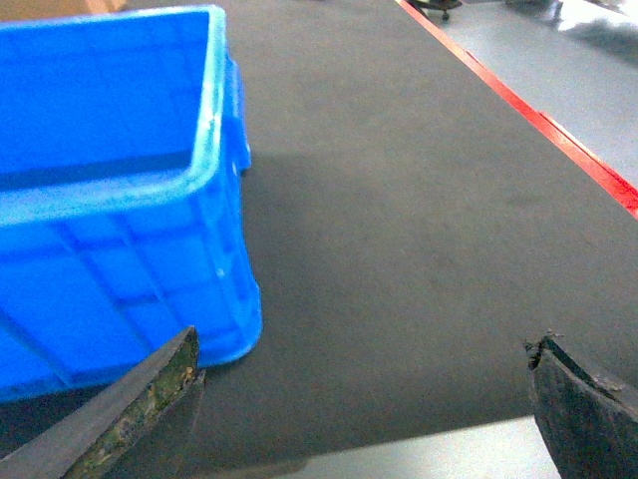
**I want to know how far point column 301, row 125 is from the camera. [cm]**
58.7 cm.

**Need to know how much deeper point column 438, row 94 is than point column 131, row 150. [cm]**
15.6 cm.

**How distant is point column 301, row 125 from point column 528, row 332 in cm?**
41.5 cm.

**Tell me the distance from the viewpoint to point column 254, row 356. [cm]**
31.3 cm.

